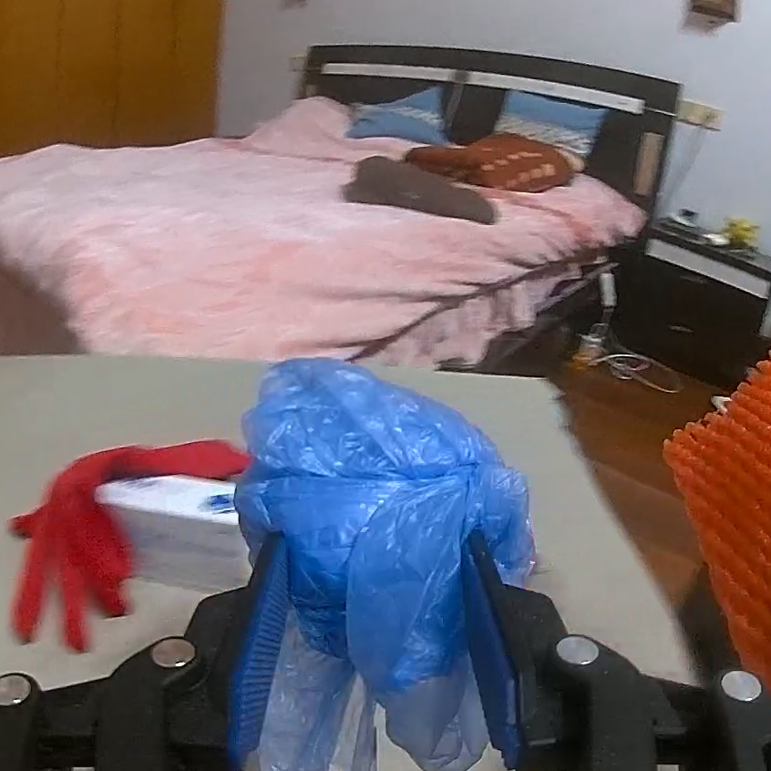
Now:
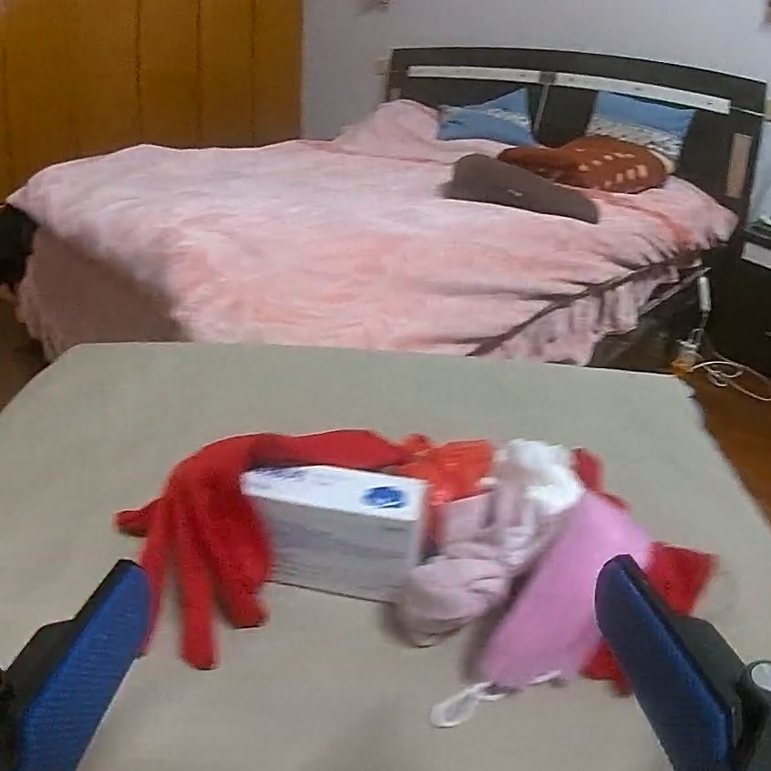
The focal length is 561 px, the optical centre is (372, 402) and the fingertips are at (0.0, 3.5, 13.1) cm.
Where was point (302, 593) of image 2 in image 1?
[160, 587]
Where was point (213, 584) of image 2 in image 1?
[85, 580]
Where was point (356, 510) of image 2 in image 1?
[195, 516]
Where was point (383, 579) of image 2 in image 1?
[227, 575]
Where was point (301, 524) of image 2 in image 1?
[149, 528]
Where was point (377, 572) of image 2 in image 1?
[222, 569]
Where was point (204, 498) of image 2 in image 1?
[75, 506]
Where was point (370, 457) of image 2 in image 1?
[220, 465]
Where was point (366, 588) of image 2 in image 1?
[214, 582]
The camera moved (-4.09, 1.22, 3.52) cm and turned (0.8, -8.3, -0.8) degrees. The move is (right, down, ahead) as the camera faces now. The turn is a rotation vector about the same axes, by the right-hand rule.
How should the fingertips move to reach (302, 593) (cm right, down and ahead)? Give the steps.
Same point in image 1: (160, 587)
Lens distortion: too large to triangulate
Depth by eye ≈ 25.9 cm
Right of the camera ≈ -3.4 cm
Down from the camera ≈ 9.3 cm
Offset = (right, down, depth) - fingertips = (-3.4, 9.3, 25.9) - (0.0, 3.5, 13.1) = (-3.4, 5.8, 12.8) cm
Between the fingers? no
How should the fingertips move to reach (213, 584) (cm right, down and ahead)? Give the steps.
Same point in image 1: (85, 580)
Lens distortion: too large to triangulate
Depth by eye ≈ 23.1 cm
Right of the camera ≈ -7.0 cm
Down from the camera ≈ 8.0 cm
Offset = (right, down, depth) - fingertips = (-7.0, 8.0, 23.1) - (0.0, 3.5, 13.1) = (-7.0, 4.5, 10.0) cm
Between the fingers? no
